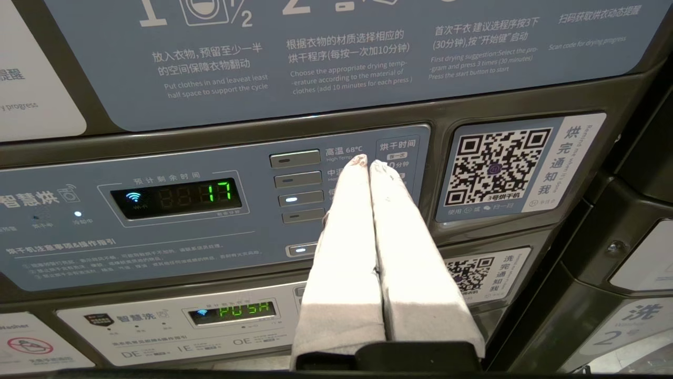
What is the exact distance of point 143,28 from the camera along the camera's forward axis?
17.1 cm

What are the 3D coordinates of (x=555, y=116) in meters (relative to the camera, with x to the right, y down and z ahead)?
(0.157, -0.055, 0.245)

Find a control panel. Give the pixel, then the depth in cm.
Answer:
(210,205), 25.1 cm

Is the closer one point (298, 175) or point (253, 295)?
point (298, 175)

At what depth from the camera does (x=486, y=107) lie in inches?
9.08

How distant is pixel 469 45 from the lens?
0.200 m

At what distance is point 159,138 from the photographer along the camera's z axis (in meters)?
0.210

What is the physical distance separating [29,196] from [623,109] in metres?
0.424

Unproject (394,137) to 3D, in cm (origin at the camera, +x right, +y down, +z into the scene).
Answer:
(3.9, -3.8, 23.4)

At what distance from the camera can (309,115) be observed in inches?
8.44

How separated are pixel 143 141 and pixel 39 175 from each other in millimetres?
74

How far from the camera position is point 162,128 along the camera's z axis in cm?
20.6

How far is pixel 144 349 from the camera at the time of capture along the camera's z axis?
37.8cm

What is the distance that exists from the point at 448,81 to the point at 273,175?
0.428 feet

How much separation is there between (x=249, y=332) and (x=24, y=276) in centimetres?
20.8

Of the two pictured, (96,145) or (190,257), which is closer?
(96,145)

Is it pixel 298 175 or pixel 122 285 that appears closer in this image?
pixel 298 175

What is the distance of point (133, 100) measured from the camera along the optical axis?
193 millimetres
